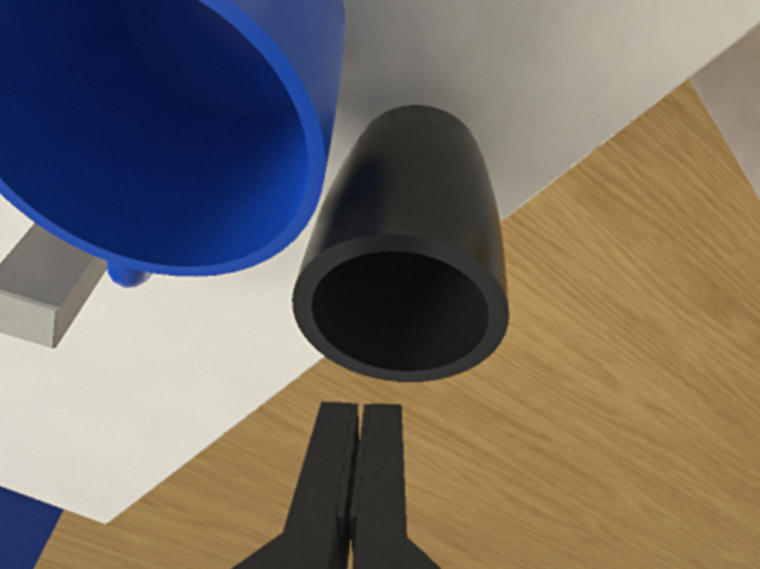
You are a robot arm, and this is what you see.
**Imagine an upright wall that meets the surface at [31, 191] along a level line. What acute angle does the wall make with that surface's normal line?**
87 degrees.

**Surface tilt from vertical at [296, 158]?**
5 degrees.

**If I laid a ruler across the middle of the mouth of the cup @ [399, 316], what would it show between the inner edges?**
4.2 centimetres.

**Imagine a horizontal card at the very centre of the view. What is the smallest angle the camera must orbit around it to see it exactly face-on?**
46 degrees.

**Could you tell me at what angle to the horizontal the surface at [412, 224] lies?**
90 degrees.

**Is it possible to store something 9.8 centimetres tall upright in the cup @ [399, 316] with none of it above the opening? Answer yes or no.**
No.

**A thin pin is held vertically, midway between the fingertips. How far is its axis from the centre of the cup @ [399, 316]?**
1.0 centimetres.

